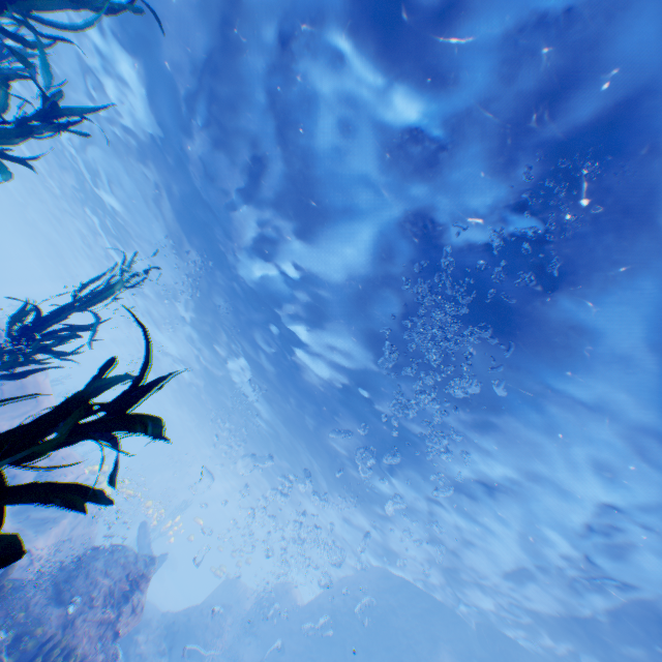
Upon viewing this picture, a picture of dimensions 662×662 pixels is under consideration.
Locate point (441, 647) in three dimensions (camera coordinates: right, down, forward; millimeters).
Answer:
(5725, 16424, 17203)

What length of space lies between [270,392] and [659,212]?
17006mm

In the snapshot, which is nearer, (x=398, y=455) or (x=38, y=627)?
(x=38, y=627)

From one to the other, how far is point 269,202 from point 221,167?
90.4 inches

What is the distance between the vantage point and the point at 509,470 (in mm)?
9898

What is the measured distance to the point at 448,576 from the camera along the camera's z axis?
1650cm

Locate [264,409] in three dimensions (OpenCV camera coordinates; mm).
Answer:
(-4220, 4940, 20938)

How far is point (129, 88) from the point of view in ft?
39.7

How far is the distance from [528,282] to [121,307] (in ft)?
114

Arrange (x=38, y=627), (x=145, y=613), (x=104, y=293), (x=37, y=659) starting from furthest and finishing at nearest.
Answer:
(x=145, y=613) > (x=38, y=627) > (x=37, y=659) > (x=104, y=293)

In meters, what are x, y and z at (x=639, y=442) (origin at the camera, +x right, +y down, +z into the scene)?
(6.53, 2.35, 7.00)

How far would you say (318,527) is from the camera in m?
27.7

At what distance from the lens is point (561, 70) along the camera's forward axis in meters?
4.90

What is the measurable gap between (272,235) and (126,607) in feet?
35.7

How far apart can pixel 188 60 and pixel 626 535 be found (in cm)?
1748

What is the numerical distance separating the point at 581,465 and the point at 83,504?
10.3 m

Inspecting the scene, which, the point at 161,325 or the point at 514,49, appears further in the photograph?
the point at 161,325

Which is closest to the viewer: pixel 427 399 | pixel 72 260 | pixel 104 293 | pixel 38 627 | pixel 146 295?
pixel 104 293

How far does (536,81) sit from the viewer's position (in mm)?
5125

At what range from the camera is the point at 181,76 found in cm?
1005

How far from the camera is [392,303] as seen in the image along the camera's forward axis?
941cm

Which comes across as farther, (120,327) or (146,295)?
(120,327)

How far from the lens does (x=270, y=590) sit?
75.3 ft
